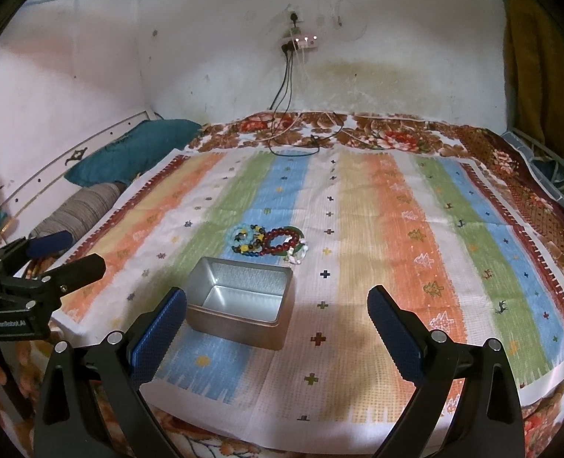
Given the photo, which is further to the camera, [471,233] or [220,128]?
[220,128]

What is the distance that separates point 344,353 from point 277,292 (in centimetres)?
13.6

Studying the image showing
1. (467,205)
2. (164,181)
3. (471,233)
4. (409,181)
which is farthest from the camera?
(164,181)

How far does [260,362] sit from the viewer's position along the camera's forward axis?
0.253 metres

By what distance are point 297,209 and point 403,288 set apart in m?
0.287

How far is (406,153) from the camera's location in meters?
0.730

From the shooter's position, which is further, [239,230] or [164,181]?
[164,181]

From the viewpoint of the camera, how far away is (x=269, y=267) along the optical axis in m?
0.309

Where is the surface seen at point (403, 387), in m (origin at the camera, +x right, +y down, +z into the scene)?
(0.147, 0.191, 0.197)

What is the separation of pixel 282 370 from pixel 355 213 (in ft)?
1.175

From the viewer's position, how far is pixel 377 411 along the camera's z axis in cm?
17.8

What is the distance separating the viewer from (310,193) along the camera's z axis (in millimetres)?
563

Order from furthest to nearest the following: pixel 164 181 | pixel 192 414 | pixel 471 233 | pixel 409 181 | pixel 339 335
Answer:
pixel 164 181, pixel 409 181, pixel 471 233, pixel 339 335, pixel 192 414

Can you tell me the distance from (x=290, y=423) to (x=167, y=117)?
1507mm

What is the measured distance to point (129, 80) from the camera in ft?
3.026

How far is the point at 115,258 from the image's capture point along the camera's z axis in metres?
0.430

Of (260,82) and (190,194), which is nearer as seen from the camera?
(190,194)

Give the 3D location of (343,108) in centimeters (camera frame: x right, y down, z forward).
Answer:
(29.6, -57.6, 95.3)

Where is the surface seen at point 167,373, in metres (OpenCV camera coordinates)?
(-0.152, 0.191, 0.229)

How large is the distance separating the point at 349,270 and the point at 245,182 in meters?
0.419

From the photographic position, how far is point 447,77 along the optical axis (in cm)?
68.9

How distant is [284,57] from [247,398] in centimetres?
119.2

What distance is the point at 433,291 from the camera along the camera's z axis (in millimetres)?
304
